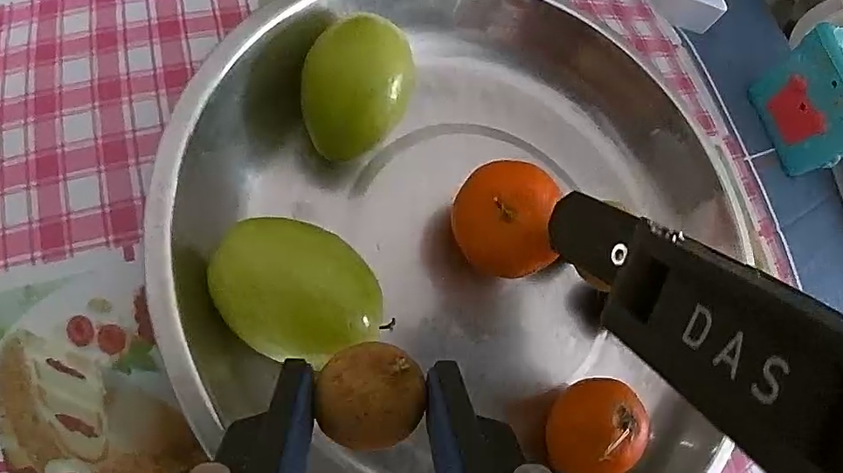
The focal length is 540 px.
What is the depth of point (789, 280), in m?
0.238
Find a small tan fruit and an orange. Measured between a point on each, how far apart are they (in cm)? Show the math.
Small tan fruit: pixel (370, 389), depth ≈ 10.6 cm
Orange: pixel (501, 208), depth ≈ 16.3 cm
Gap in the image plane ≈ 5.7 cm
Depth gap = 16.3 - 10.6 = 5.7 cm
Straight-line distance = √(gap in the image plane² + depth gap²) = √(5.7² + 5.7²) = 8.1 cm
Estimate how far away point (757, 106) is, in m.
0.284
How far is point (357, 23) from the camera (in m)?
0.175
